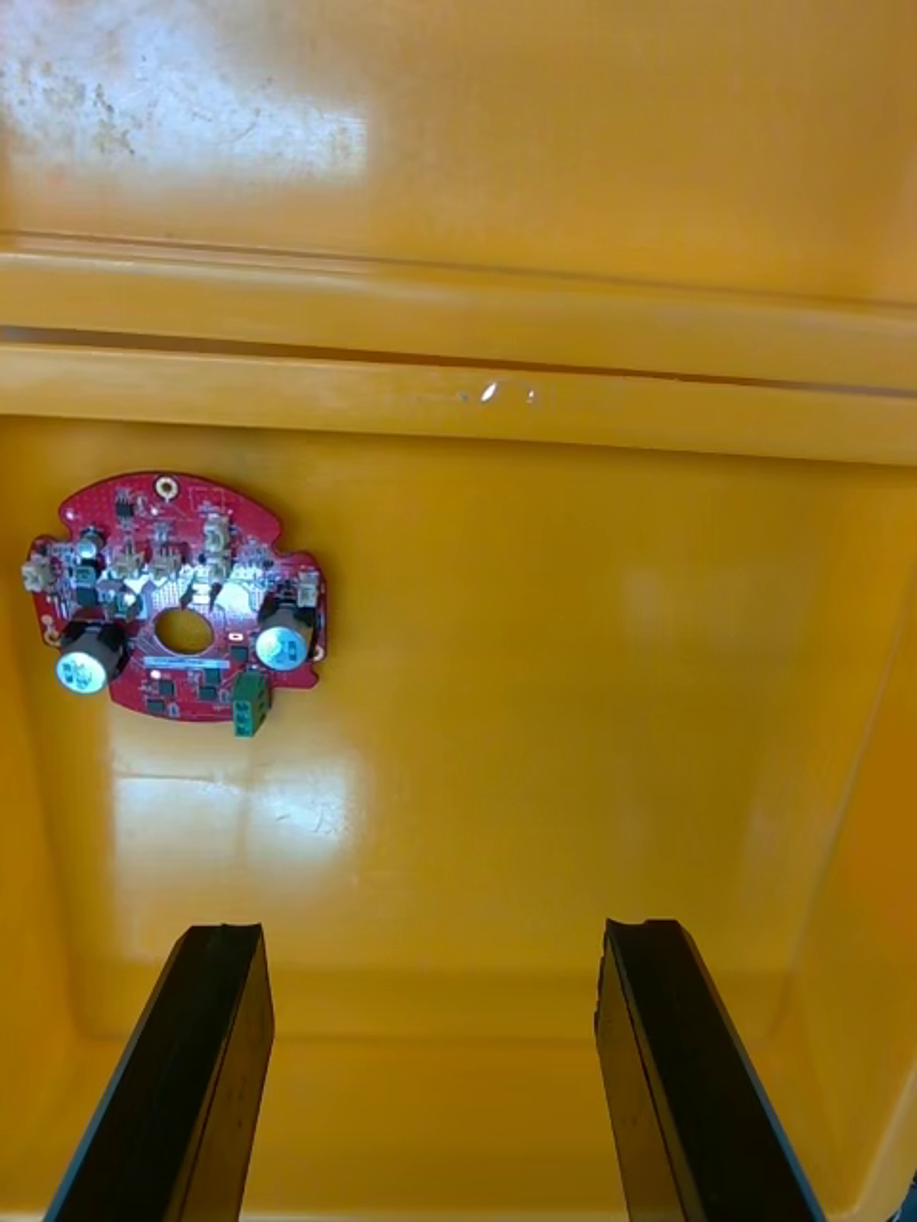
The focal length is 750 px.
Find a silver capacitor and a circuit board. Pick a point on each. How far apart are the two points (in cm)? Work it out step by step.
Silver capacitor: at (281, 638), depth ≈ 22.2 cm
Circuit board: at (123, 558), depth ≈ 22.5 cm
Offset across the image ≈ 5.4 cm
Depth offset = 22.5 − 22.2 = 0.3 cm
Total distance = √(offset across the image² + depth offset²) = √(5.4² + 0.3²) = 5.4 cm
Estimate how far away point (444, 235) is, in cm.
20.7
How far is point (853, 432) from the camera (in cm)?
16.5
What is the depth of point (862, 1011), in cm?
27.0
